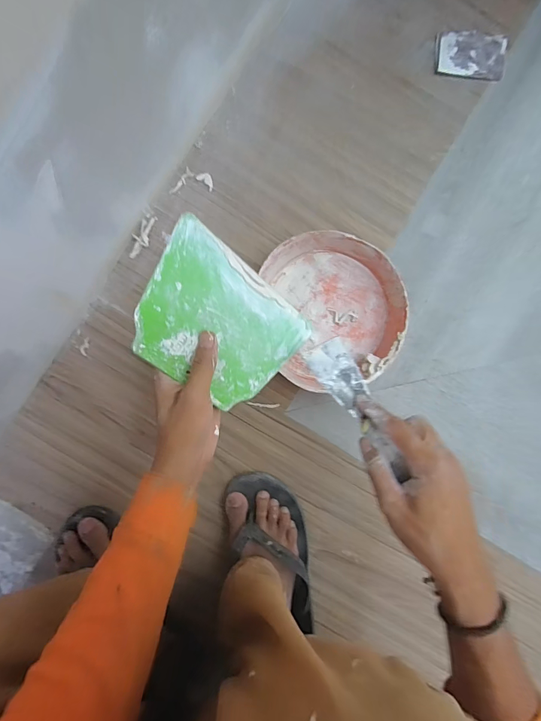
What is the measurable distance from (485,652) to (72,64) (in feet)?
1.778

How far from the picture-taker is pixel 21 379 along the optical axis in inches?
18.20

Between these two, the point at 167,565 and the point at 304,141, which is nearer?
the point at 167,565

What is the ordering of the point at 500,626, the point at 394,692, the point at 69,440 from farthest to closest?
the point at 69,440 > the point at 500,626 > the point at 394,692

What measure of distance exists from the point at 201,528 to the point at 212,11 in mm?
628

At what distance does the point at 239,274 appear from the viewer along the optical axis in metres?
0.356

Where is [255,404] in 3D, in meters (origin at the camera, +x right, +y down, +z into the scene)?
(-0.022, 0.063, 0.527)

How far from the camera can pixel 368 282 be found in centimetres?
54.1

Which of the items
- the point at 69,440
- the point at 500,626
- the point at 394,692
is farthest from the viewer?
the point at 69,440

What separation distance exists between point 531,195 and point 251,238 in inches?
16.94

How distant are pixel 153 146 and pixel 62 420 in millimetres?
380

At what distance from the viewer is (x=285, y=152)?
21.30 inches

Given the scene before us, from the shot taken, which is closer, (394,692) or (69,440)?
(394,692)

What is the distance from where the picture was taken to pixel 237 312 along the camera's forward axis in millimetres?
361

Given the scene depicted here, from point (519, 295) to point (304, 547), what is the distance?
0.484m

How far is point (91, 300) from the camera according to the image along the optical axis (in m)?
0.514

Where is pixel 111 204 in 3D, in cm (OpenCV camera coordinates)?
(-18.3, -18.1, 42.7)

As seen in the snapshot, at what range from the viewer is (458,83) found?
55.1cm

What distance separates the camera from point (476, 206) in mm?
553

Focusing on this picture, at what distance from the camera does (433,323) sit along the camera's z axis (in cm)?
55.0

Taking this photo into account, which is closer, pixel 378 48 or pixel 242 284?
pixel 242 284

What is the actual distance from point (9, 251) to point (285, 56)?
474mm

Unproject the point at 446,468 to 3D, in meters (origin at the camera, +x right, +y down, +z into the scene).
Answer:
(0.148, 0.091, 0.312)
